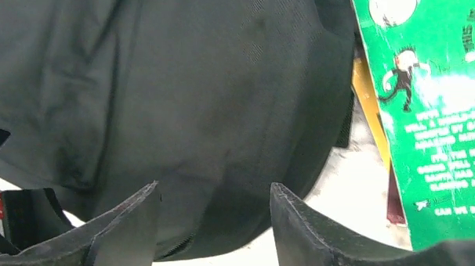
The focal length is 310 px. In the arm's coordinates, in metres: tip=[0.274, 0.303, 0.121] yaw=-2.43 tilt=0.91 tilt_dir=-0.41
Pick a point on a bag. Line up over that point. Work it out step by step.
Bag: at (197, 77)
Going straight down, the gripper lands at: (268, 172)
Gap right in the picture ~ -0.059 m
Gap up in the picture ~ 0.069 m
Picture right, in the arm's axes = (cos(yaw), sin(yaw)) = (cos(-2.43), sin(-2.43)) = (-0.757, -0.653)
Picture up, in the arm's axes = (-sin(yaw), cos(yaw)) = (0.653, -0.757)
Move = gap right * picture right + gap up * picture up = -0.059 * (-0.757, -0.653) + 0.069 * (0.653, -0.757) = (0.090, -0.014) m
Goal = tip + move = (0.274, 0.303) + (0.090, -0.014) = (0.364, 0.289) m
Length of the move = sqrt(0.090**2 + (-0.014)**2) = 0.091 m
Lined up to begin with (within 0.02 m)? 0.091 >= 0.02, so no
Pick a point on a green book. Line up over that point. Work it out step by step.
Green book: at (415, 7)
Going straight down, the gripper lands at: (268, 172)
Gap right in the picture ~ 0.084 m
Gap up in the picture ~ 0.093 m
Picture right, in the arm's axes = (cos(yaw), sin(yaw)) = (cos(-2.43), sin(-2.43)) = (-0.757, -0.653)
Picture up, in the arm's axes = (-sin(yaw), cos(yaw)) = (0.653, -0.757)
Move = gap right * picture right + gap up * picture up = 0.084 * (-0.757, -0.653) + 0.093 * (0.653, -0.757) = (-0.003, -0.125) m
Goal = tip + move = (0.274, 0.303) + (-0.003, -0.125) = (0.271, 0.178) m
Length of the move = sqrt((-0.003)**2 + (-0.125)**2) = 0.125 m
Lined up to begin with (within 0.02 m)? 0.125 >= 0.02, so no
